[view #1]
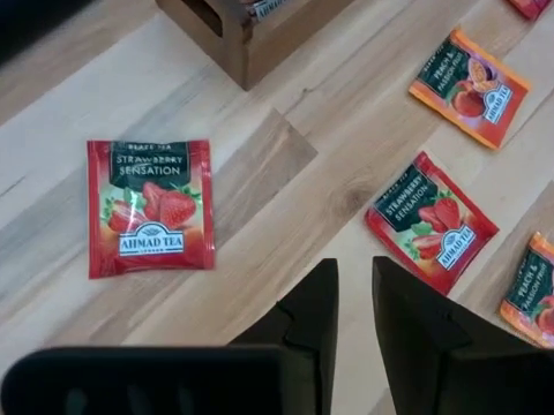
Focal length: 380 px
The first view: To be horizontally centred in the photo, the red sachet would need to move right.
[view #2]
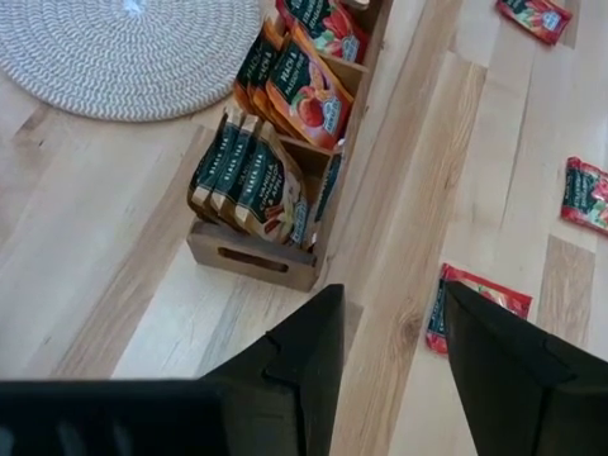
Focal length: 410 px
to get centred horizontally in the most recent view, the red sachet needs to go left.
